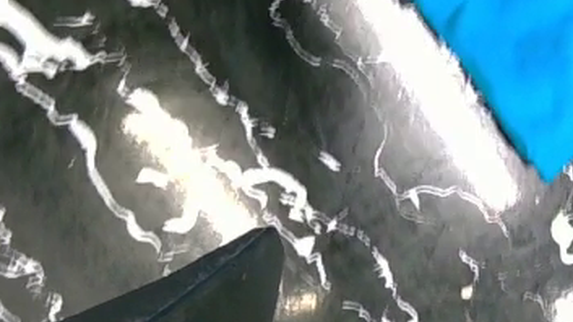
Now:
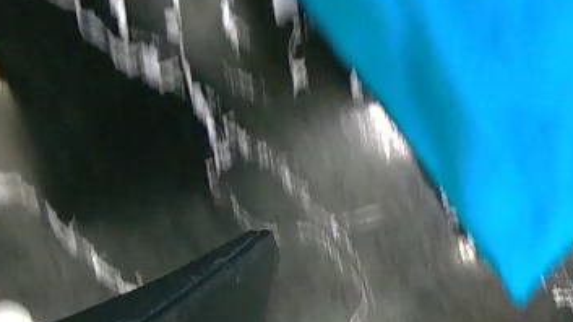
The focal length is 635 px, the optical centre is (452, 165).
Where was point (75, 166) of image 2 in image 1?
out of view
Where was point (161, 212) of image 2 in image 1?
[241, 36]
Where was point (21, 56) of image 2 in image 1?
out of view
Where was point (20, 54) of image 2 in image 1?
out of view
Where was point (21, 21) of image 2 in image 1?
out of view
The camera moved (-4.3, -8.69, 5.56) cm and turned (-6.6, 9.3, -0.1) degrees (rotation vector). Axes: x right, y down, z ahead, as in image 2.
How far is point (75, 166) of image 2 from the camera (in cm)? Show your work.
In image 1: out of view, so can't triangulate
Estimated depth ~ 14.6 cm
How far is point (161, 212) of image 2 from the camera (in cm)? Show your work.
In image 1: (241, 36)
Lens distortion: small
Without the rotation = (241, 36) rotated by (6.6, -9.3, 0.1) degrees = (110, -56)
Parallax in y = -56 - 212 = -268 px
Pixels from centre = -56 - 165 = -221 px
Depth = (focal length * move down - pixels from centre * move ahead) / parallax = (635 * (-8.69) - (-221) * 5.56) / (-268) = (-5518.15 - (-1228.76)) / (-268) = -4289.39 / (-268) = 16.0 cm
